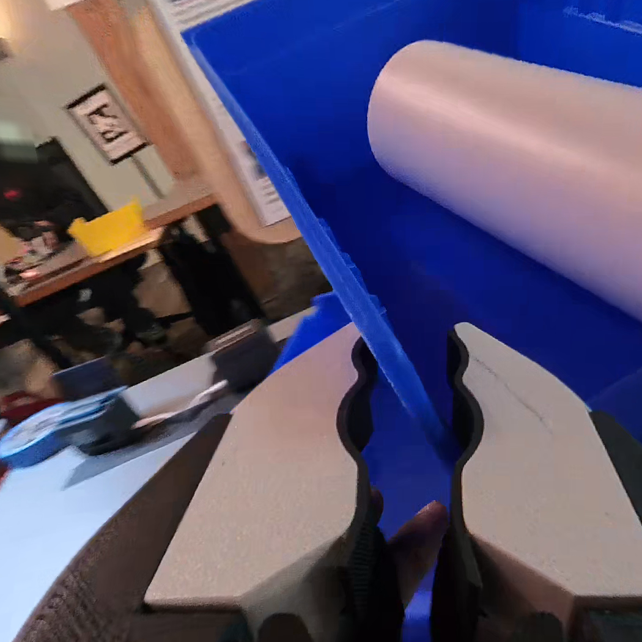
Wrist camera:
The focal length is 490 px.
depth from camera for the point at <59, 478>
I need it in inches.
24.3 in or so.

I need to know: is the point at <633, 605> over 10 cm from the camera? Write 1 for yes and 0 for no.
0

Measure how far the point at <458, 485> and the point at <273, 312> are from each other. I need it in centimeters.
Just about 264.4 cm.

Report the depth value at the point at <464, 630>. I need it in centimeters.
The depth is 8.8 cm.

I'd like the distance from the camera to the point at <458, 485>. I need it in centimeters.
Somewhere near 7.5 cm.

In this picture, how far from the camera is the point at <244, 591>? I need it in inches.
2.5 in or so.

